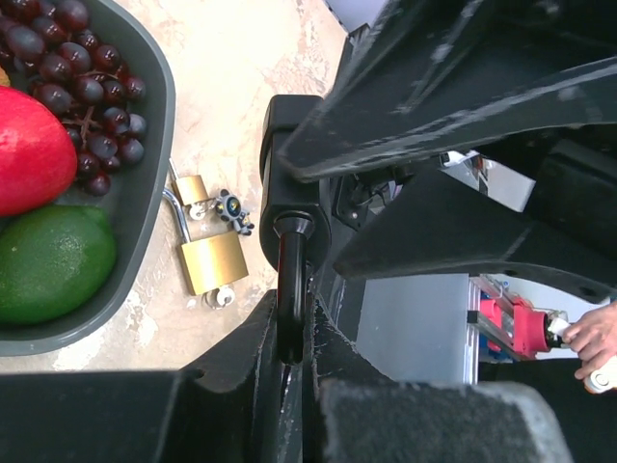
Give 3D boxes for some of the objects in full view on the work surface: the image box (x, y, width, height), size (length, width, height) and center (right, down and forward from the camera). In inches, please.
small blue figurine: [215, 189, 40, 47], [2.2, 1.0, 0.9], [-3.1, -0.6, 15.7] in

